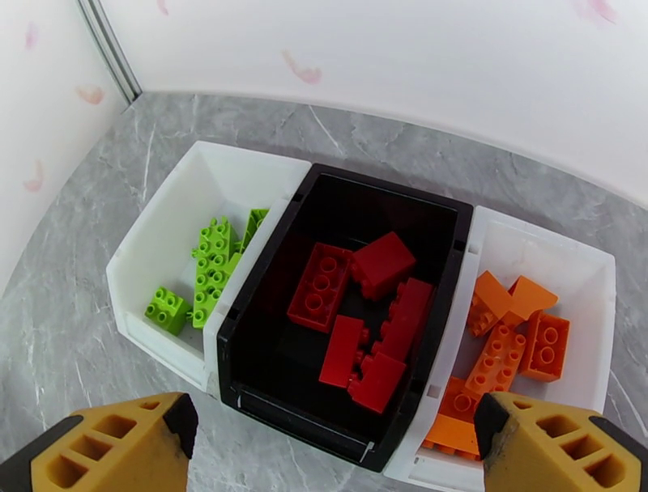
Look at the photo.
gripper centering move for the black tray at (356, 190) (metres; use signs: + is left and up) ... [-0.014, 0.011]
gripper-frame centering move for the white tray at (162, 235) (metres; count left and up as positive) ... [0.150, -0.028]
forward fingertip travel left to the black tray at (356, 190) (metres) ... 0.173
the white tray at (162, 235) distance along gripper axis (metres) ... 0.185
